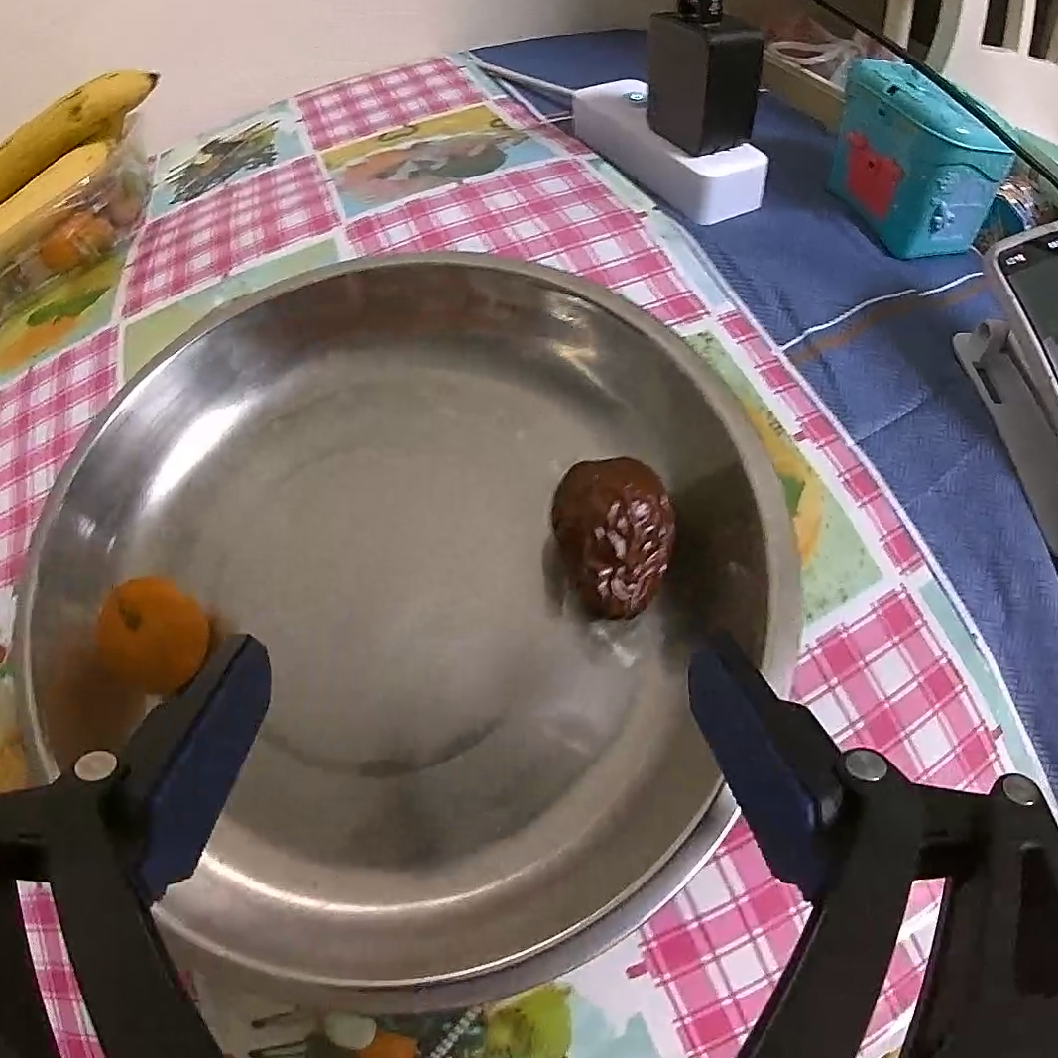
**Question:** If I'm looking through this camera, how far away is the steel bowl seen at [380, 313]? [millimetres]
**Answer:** ~223 millimetres

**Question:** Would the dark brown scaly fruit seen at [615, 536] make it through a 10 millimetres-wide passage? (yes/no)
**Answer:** no

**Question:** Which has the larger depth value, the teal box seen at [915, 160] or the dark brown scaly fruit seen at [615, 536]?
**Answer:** the teal box

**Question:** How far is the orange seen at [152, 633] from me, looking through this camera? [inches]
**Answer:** ~6 inches

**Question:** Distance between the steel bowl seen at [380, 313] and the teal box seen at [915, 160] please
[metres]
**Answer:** ~0.25 metres

